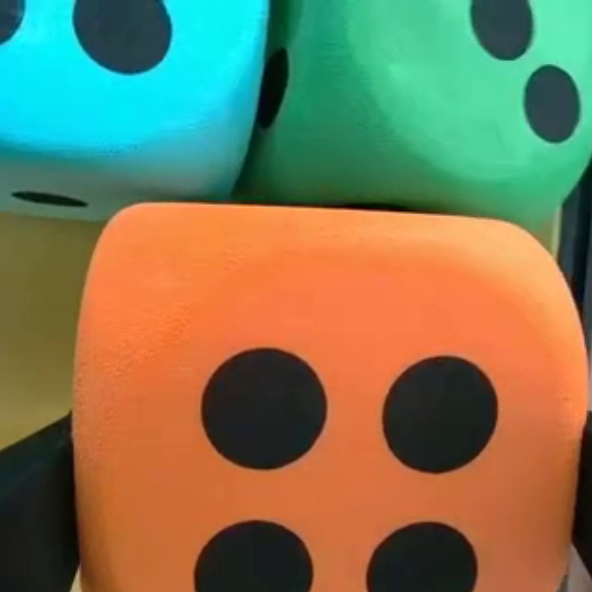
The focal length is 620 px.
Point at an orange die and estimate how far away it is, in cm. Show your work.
Pixel: (331, 426)
Opposite edges: (74, 441), (579, 441)
Size in pixels = 579 - 74 = 505 px
True size ~ 7.6 cm
Distance from the camera = focal length * true size / size in pixels = 620 * 7.6 / 505 = 9.3 cm
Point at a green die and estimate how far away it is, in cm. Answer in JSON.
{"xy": [464, 103], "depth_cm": 12.7}
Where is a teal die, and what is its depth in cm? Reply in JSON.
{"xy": [40, 86], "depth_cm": 11.0}
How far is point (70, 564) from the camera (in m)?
0.092
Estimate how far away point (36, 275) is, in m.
0.187
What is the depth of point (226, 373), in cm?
8.7
